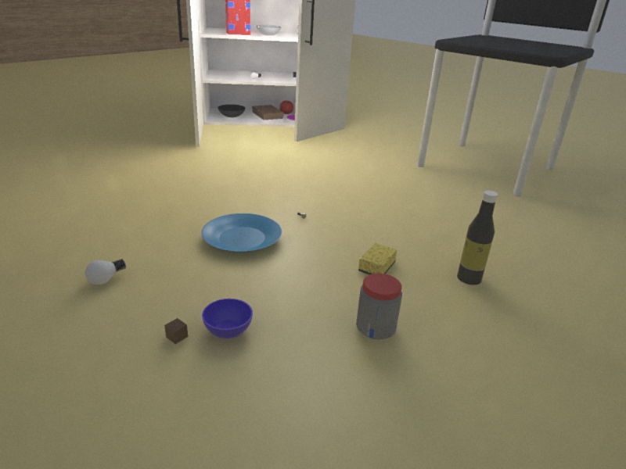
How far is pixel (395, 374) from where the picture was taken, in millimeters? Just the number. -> 893
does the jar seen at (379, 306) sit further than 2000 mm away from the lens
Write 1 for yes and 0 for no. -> 0
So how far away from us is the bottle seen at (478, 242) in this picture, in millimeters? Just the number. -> 1113
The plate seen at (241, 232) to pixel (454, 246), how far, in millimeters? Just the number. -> 591
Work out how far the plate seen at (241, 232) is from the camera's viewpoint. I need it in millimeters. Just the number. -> 1327
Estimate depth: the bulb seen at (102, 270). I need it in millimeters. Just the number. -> 1059
